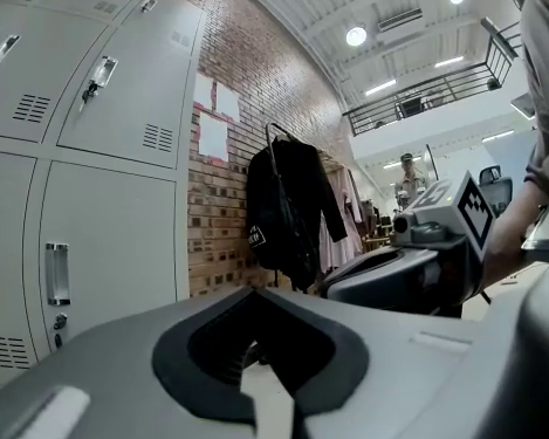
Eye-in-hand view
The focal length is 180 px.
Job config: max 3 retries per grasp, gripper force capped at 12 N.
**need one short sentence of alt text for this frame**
Wrist-camera view of grey lockers beside a brick wall with hanging clothes.

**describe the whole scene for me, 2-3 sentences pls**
A wide-angle wrist view shows light grey metal lockers on the left and a brick wall with clothes hanging along it. On the right, a person's arm is next to a handheld device carrying a black-and-white marker. Behind that is a bright, high-ceilinged room with an upper level behind a railing.

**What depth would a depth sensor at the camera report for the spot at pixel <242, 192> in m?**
1.11m

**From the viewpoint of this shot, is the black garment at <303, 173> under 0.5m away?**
No

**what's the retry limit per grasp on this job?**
The limit is 3 retries per grasp.

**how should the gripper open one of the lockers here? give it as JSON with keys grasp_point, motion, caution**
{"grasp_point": "the metal handle on the door", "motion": "check it's unlocked, then pull gently outward and follow the door's swing", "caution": "don't force it if it resists, and avoid hitting the key or lock"}

